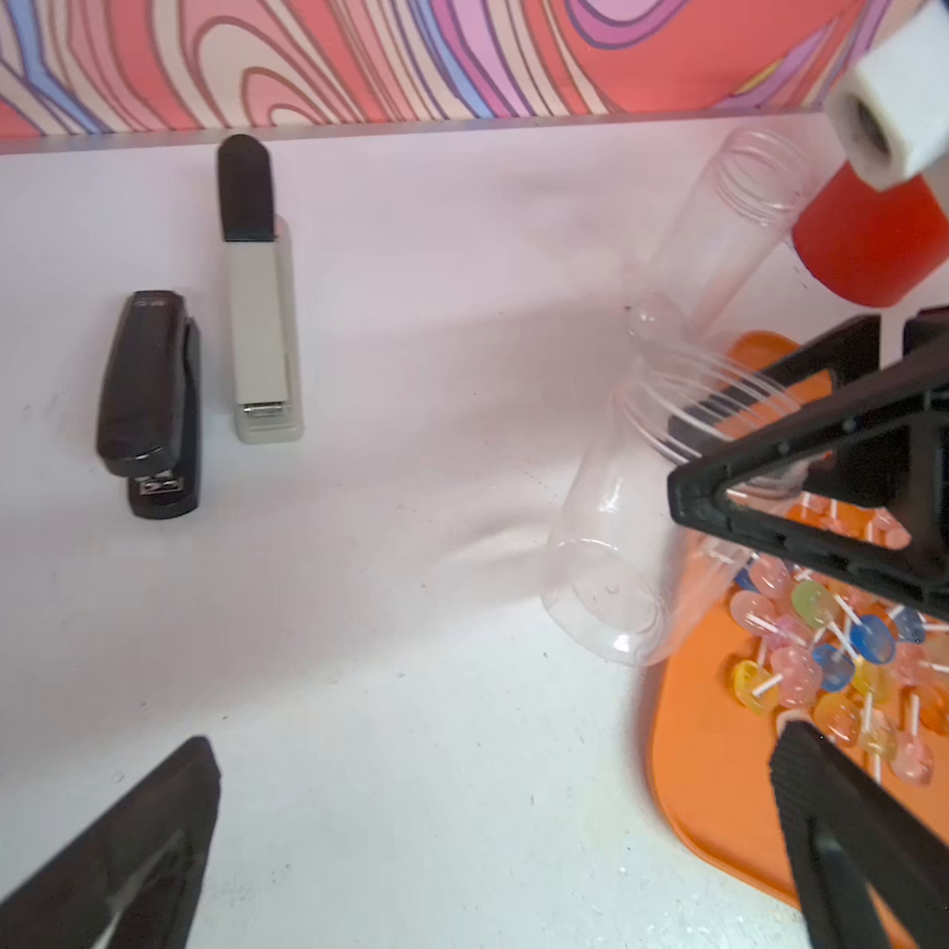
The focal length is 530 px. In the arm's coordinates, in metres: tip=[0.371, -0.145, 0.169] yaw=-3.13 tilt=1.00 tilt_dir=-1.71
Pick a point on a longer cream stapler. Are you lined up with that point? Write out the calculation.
Longer cream stapler: pixel (263, 327)
Spot straight below the gripper: (391, 777)
Error right in the image ≈ -0.079 m
Error up in the image ≈ 0.179 m
Image right, in the arm's axes = (cos(yaw), sin(yaw)) = (cos(-3.13), sin(-3.13)) = (-1.000, -0.012)
Image up, in the arm's axes = (-sin(yaw), cos(yaw)) = (0.012, -1.000)
Move = error right · image right + error up · image up = -0.079 · (-1.000, -0.012) + 0.179 · (0.012, -1.000) = (0.081, -0.178) m
Target = tip + move = (0.371, -0.145) + (0.081, -0.178) = (0.452, -0.323) m
Length of the move = √(0.081² + (-0.178)²) = 0.196 m
Lined up (within 0.02 m)? 0.196 ≥ 0.02, so no
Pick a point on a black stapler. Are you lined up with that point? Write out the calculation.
Black stapler: pixel (151, 404)
Spot straight below the gripper: (391, 777)
Error right in the image ≈ -0.115 m
Error up in the image ≈ 0.128 m
Image right, in the arm's axes = (cos(yaw), sin(yaw)) = (cos(-3.13), sin(-3.13)) = (-1.000, -0.012)
Image up, in the arm's axes = (-sin(yaw), cos(yaw)) = (0.012, -1.000)
Move = error right · image right + error up · image up = -0.115 · (-1.000, -0.012) + 0.128 · (0.012, -1.000) = (0.117, -0.127) m
Target = tip + move = (0.371, -0.145) + (0.117, -0.127) = (0.488, -0.272) m
Length of the move = √(0.117² + (-0.127)²) = 0.173 m
Lined up (within 0.02 m)? 0.173 ≥ 0.02, so no
